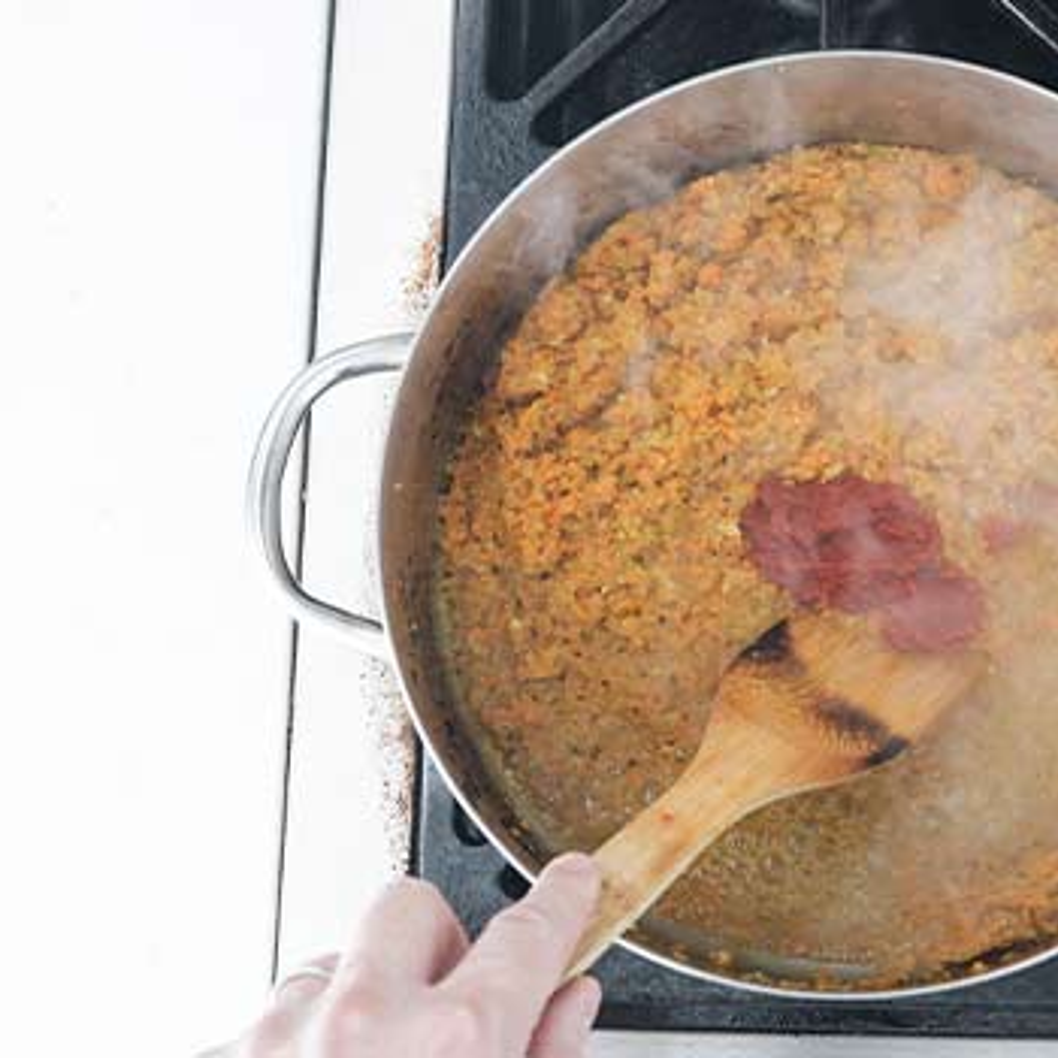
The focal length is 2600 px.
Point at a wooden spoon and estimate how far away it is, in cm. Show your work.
Position in the image: (775, 748)
Edge pixels: (569, 971), (971, 651)
Size in the image = √((971 - 569)² + (971 - 651)²) = 514 px
Actual size ≈ 17.4 cm
Depth = focal length × actual size / size in the image = 2600 × 17.4 / 514 = 88.0 cm
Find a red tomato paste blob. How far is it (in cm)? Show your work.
Position in the image: (863, 557)
Edge pixels: (754, 500), (980, 621)
Size in the image = √((980 - 754)² + (621 - 500)²) = 256 px
Actual size ≈ 9.0 cm
Depth = focal length × actual size / size in the image = 2600 × 9.0 / 256 = 91.4 cm
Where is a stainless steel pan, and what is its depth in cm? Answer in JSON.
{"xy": [757, 134], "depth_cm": 93.8}
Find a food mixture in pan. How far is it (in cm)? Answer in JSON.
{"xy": [914, 406], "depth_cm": 91.5}
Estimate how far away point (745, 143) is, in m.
0.94
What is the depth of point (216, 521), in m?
1.03
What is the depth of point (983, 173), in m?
0.94
